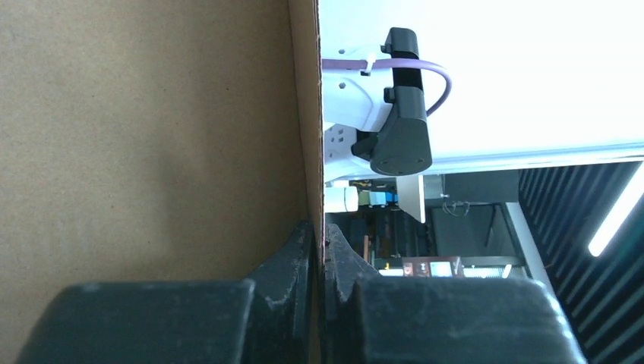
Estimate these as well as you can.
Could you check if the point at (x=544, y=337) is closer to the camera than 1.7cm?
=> No
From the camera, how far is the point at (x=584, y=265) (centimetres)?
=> 313.6cm
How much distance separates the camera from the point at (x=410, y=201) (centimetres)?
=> 124.5cm
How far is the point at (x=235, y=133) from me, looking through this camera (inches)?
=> 5.7in
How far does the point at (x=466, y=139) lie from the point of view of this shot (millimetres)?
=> 812mm
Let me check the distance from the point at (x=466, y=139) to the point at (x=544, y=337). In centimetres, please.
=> 86.2cm
